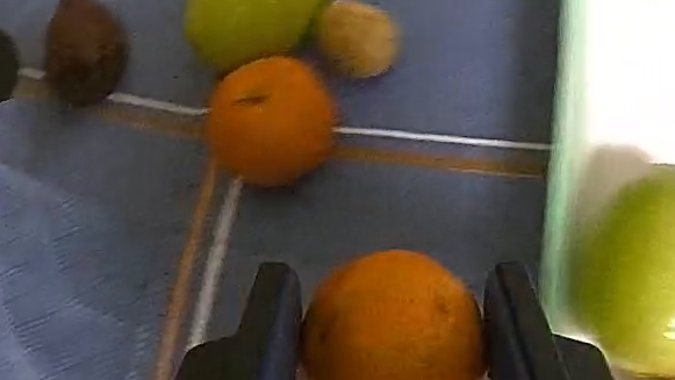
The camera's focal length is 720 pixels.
What width must the gripper clear to close on the small yellow fruit located at [359, 38]?
0.026m.
Of the orange located at [390, 348] and the small yellow fruit located at [359, 38], which is a longer way from the camera?
The small yellow fruit.
What is the depth value of the green fruit located at [655, 269]?
0.143m.
